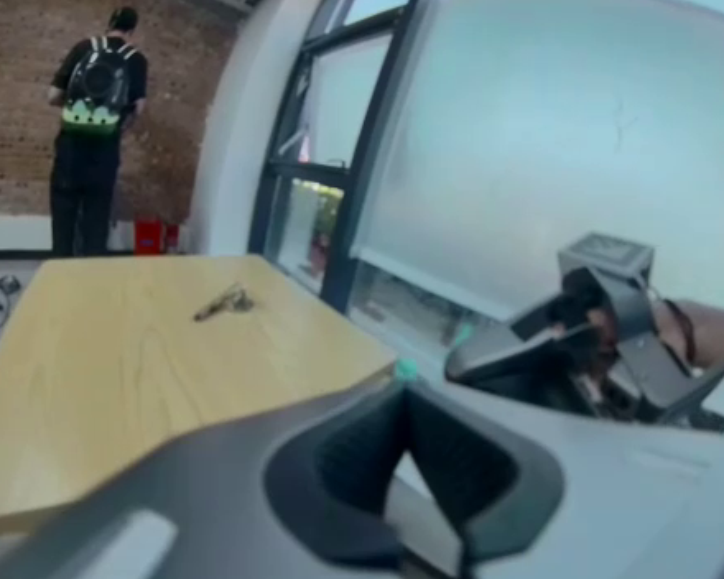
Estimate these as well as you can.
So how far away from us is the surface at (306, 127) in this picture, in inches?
60.9 in
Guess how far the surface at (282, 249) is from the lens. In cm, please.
193.0 cm
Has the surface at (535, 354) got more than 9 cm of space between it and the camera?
Yes
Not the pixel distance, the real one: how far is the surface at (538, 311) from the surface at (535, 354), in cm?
3.5 cm
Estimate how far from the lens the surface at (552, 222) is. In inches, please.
23.0 in
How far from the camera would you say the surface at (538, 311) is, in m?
0.154 m
